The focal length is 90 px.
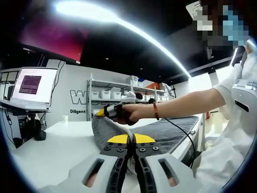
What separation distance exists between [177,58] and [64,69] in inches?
172.93

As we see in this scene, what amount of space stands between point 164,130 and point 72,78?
3.007 metres

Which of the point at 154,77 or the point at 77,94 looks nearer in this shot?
the point at 77,94

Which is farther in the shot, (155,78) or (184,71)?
(155,78)

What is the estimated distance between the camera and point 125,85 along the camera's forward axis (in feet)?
9.899

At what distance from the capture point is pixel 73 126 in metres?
0.529

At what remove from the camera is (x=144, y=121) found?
0.759 m

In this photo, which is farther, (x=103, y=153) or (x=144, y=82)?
(x=144, y=82)

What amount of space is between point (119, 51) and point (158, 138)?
2.793 m

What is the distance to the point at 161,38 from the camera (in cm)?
202.2

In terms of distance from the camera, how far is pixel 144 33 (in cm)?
156.8

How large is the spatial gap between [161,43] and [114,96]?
232.5 centimetres

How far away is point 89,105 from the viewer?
82.22 inches

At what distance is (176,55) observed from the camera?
279.9 centimetres

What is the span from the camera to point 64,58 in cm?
35.7

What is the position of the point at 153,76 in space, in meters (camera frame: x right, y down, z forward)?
(1.291, -1.075, 4.405)

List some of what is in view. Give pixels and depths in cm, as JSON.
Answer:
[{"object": "towel", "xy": [168, 132], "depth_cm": 29.4}]

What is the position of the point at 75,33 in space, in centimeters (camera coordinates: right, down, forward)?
(-38.7, -44.9, 38.6)
